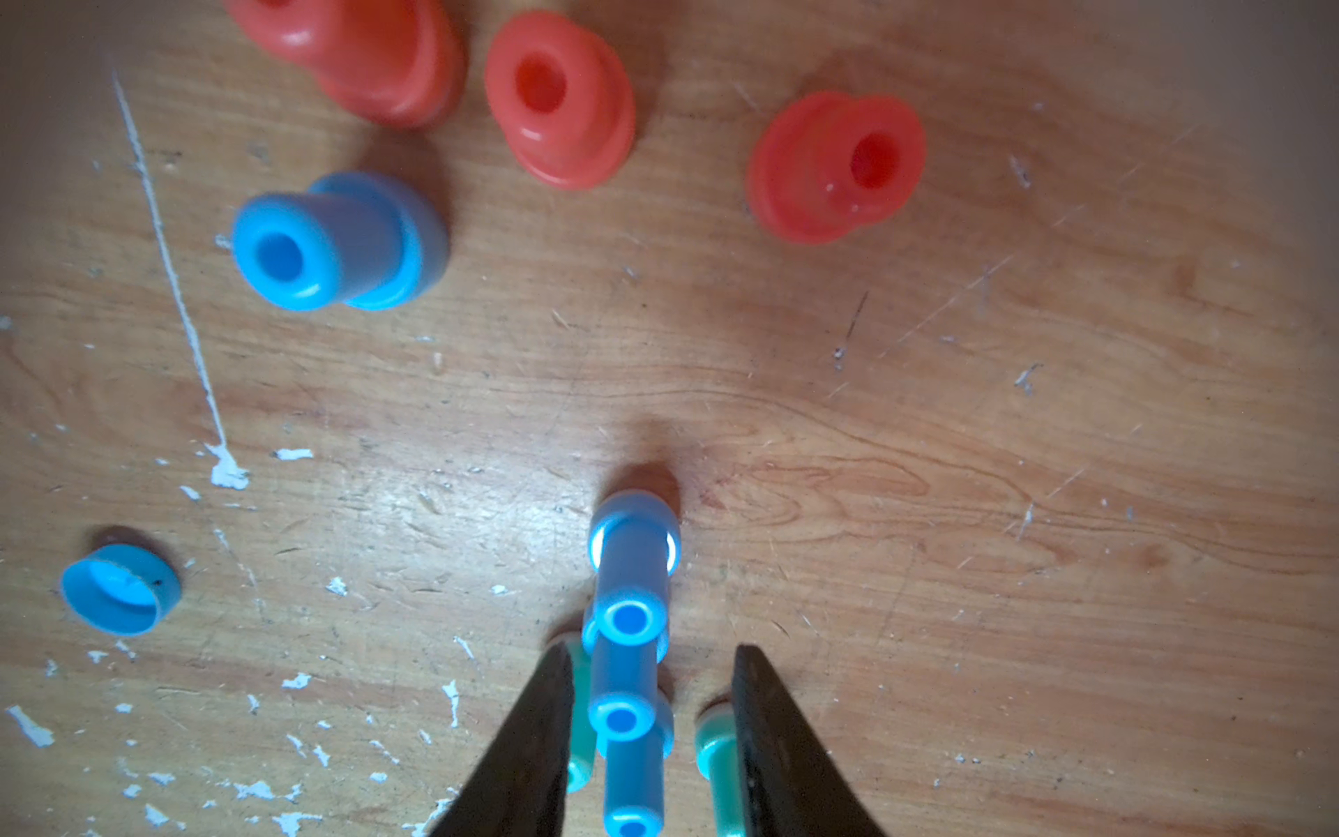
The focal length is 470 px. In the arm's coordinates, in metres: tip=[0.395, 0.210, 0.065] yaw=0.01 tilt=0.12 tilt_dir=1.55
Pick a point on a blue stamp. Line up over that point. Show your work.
Blue stamp: at (630, 696)
Spot straight below the gripper: (658, 619)
Gap right in the image ≈ -0.006 m
Gap up in the image ≈ -0.023 m
Image right, in the arm's axes = (cos(yaw), sin(yaw)) = (cos(0.01), sin(0.01)) = (1.000, 0.010)
Image up, in the arm's axes = (-sin(yaw), cos(yaw)) = (-0.010, 1.000)
Move = gap right × image right + gap up × image up = -0.006 × (1.000, 0.010) + (-0.023) × (-0.010, 1.000) = (-0.006, -0.023) m
Target = tip + move = (0.395, 0.210) + (-0.006, -0.023) = (0.389, 0.187) m
Length of the move = √((-0.006)² + (-0.023)²) = 0.024 m
Lined up already (within 0.02 m)? 0.024 ≥ 0.02, so no
